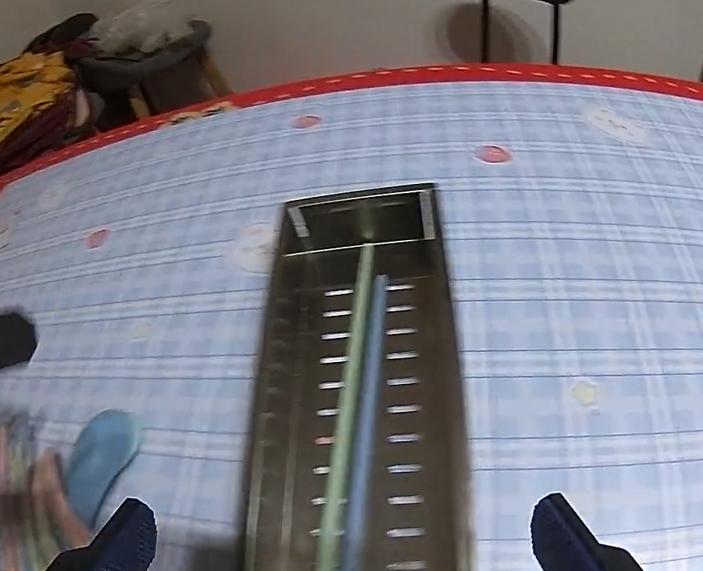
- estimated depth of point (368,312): 10.7 inches
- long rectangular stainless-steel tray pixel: (359,469)
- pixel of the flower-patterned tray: no flower-patterned tray in this image
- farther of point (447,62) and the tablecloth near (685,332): point (447,62)
